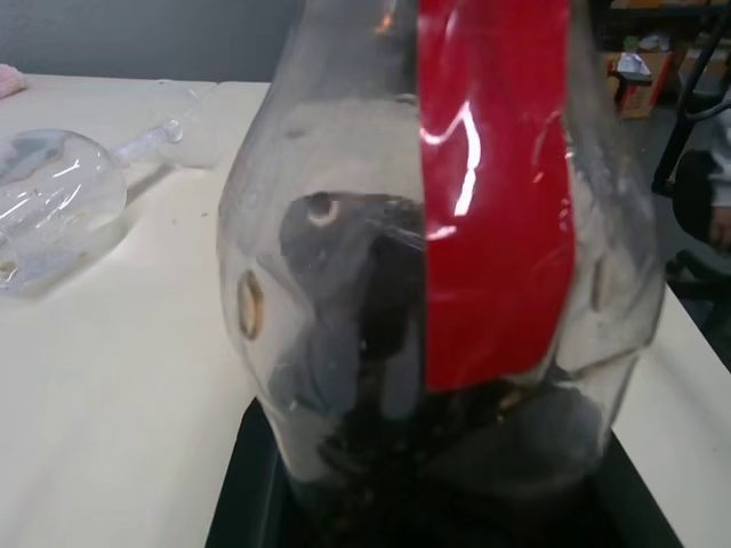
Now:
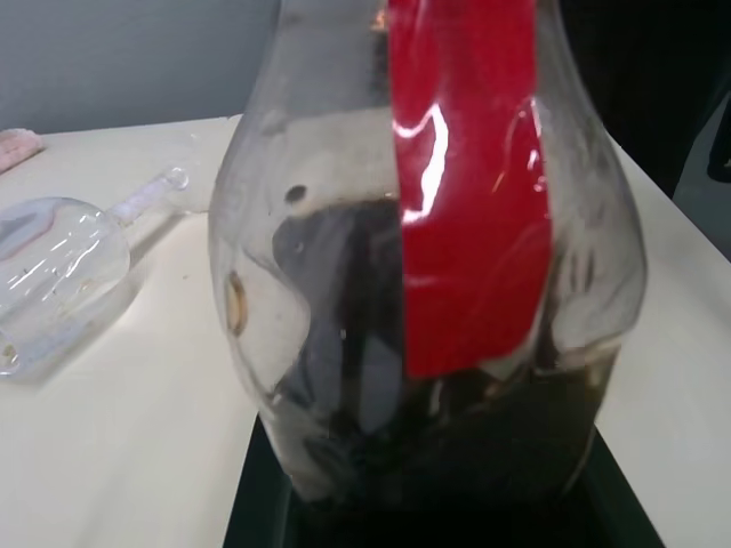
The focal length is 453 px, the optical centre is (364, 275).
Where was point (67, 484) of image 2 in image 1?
[65, 383]
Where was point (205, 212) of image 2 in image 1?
[195, 169]
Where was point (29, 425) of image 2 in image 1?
[25, 333]
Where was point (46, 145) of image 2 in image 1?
[28, 85]
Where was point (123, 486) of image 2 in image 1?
[117, 388]
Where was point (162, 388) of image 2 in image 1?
[152, 314]
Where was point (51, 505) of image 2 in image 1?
[51, 397]
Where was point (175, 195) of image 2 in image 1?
[168, 147]
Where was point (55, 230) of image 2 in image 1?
[62, 159]
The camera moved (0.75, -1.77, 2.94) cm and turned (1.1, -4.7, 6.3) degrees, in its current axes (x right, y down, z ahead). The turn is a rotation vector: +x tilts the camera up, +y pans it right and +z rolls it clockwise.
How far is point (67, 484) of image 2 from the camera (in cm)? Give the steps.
In image 1: (65, 383)
Lens distortion: small
Corrected for the turn = (65, 383) rotated by (-1.1, 4.7, -6.3) degrees = (128, 416)
Parallax in y = 416 - 484 = -68 px
Pixels from centre = 416 - 275 = 141 px
Depth = (focal length * move down - pixels from centre * move ahead) / parallax = (453 * (-1.77) - 141 * 2.94) / (-68) = (-801.81 - 414.54) / (-68) = -1216.35 / (-68) = 17.9 cm
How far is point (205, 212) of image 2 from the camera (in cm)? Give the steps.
In image 1: (195, 169)
Lens distortion: small
Corrected for the turn = (195, 169) rotated by (-1.1, 4.7, -6.3) degrees = (227, 197)
Parallax in x = 227 - 205 = 22 px
Pixels from centre = 227 - 364 = -137 px
Depth = (focal length * move right - pixels from centre * move ahead) / parallax = (453 * 0.75 - (-137) * 2.94) / 22 = (339.75 - (-402.78)) / 22 = 742.53 / 22 = 33.8 cm
